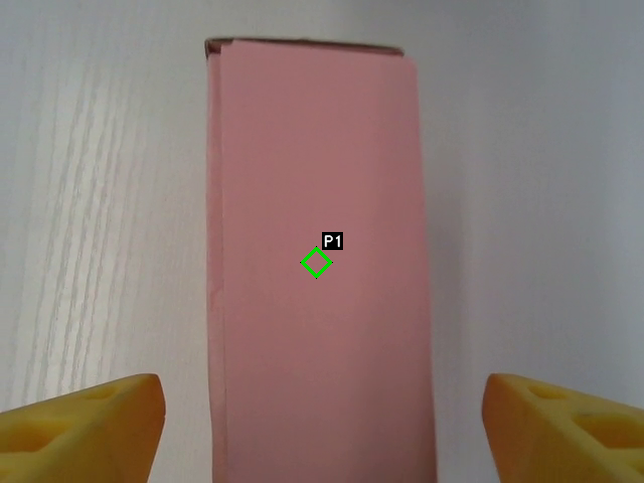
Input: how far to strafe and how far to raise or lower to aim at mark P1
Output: Left 0.2 cm, then up 3.6 cm
